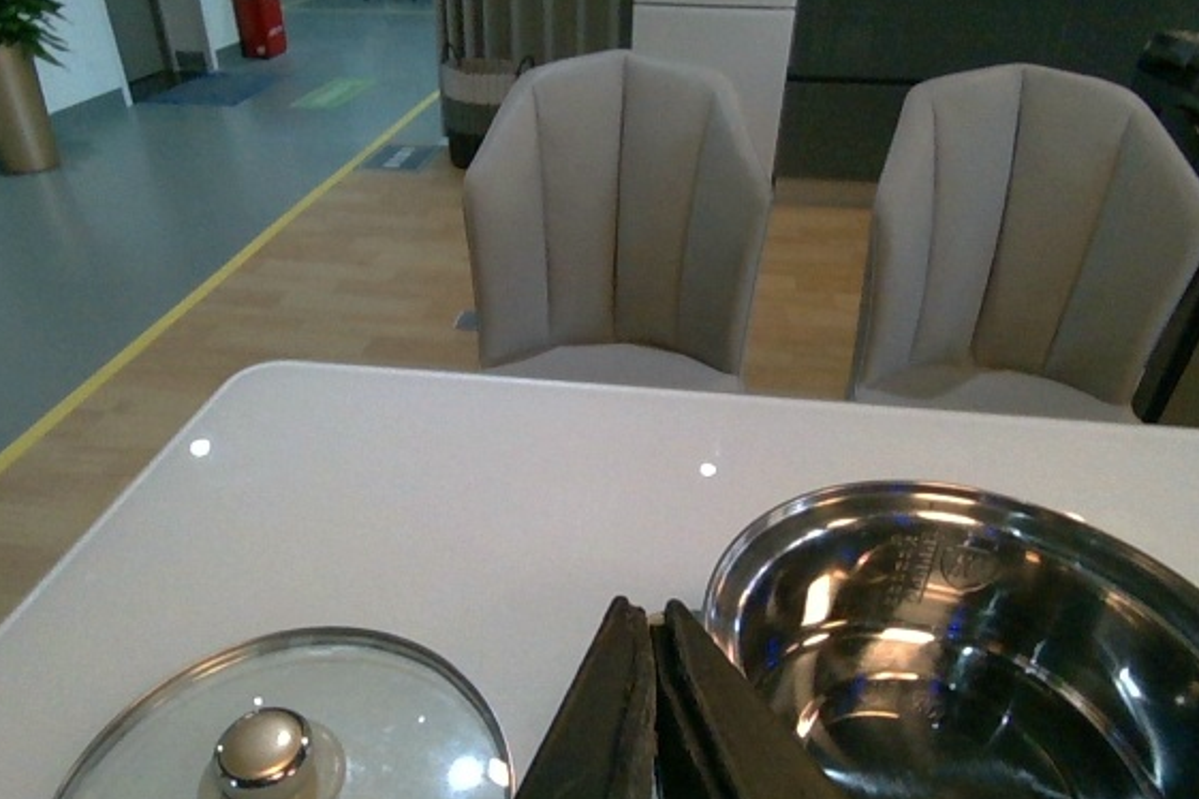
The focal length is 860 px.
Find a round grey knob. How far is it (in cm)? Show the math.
Location: (266, 744)
Opposite edges: (216, 758), (310, 758)
Size in pixels = 310 - 216 = 94 px
Physical size ≈ 4.4 cm
Depth = focal length * physical size / size in pixels = 860 * 4.4 / 94 = 40.3 cm
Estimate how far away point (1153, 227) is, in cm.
125.9
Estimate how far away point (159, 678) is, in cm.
52.7
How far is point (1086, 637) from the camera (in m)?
0.42
